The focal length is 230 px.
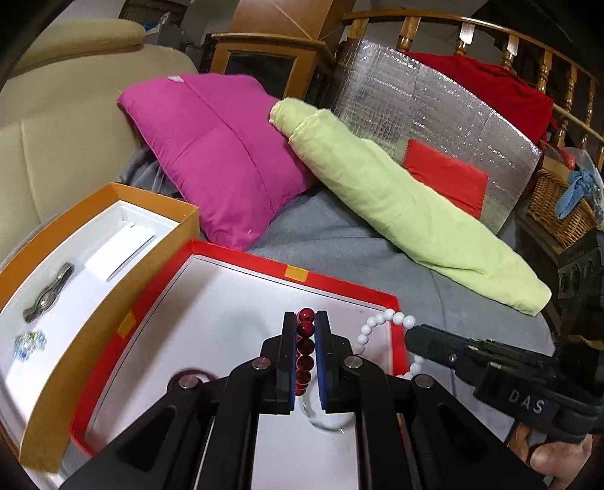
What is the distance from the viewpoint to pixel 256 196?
33.4cm

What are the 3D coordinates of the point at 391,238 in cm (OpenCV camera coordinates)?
(17.2, -3.8, 41.8)

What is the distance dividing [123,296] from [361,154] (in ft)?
1.32

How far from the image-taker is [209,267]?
26.8 cm

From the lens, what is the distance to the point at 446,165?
763 millimetres

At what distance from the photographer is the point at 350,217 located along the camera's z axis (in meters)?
0.46

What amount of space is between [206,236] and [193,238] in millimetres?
38

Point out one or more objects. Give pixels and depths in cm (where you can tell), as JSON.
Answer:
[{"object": "dark red bead bracelet", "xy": [305, 347]}, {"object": "white card", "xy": [119, 251], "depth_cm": 23.7}, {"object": "clear bangle", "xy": [328, 422]}, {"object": "red tray", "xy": [258, 262], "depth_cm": 26.7}, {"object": "grey metal clip", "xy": [49, 292]}, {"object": "orange box", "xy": [113, 309], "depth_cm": 14.9}]

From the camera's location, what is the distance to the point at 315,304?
26.4 centimetres

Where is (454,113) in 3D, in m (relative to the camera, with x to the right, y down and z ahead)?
(0.638, -0.607, 0.663)

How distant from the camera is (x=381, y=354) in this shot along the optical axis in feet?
0.75

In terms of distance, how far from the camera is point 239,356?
0.20 meters

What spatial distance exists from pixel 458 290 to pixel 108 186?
67.6cm

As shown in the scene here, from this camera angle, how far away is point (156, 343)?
0.18 meters

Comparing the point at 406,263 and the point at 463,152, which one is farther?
the point at 463,152

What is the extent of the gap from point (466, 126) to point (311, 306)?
3.323 feet

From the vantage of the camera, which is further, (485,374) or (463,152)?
(463,152)

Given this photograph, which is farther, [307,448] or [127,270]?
[127,270]
